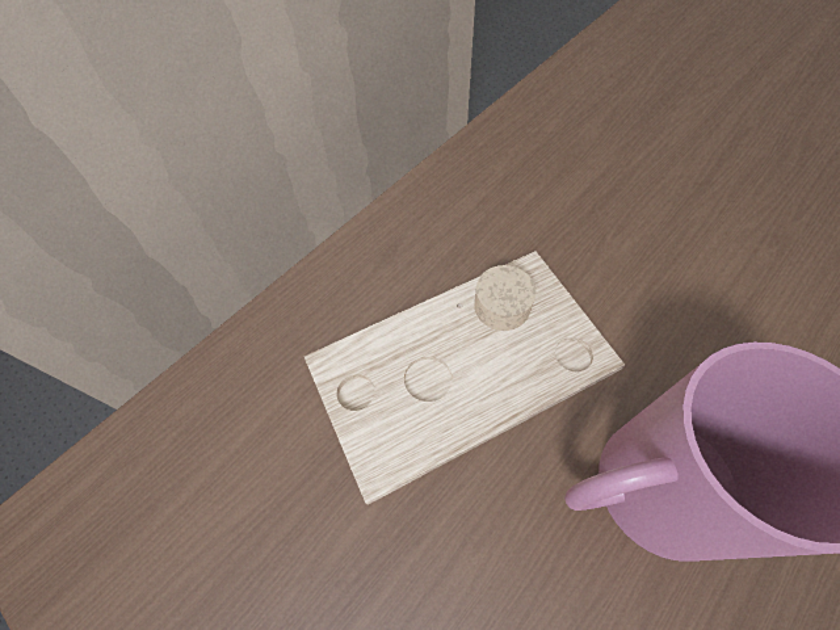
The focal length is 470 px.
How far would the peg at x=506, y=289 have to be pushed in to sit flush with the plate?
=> 0.9 inches
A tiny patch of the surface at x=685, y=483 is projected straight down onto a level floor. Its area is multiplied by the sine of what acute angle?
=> 0 degrees
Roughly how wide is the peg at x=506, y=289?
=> 1.6 inches
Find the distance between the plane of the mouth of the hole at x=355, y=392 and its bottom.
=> 0.3 inches
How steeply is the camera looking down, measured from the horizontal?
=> 61 degrees
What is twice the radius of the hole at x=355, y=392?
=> 1.0 inches
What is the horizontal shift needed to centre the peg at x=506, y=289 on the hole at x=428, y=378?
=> 3.0 inches
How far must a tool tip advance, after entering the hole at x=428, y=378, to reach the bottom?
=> 0.2 inches
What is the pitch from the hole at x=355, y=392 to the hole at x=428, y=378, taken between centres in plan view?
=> 1.9 inches
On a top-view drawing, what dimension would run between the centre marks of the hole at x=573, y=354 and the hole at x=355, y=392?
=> 5.8 inches
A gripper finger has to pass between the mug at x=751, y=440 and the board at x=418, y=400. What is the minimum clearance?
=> 1.2 inches
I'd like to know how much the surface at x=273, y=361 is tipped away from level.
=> 0 degrees
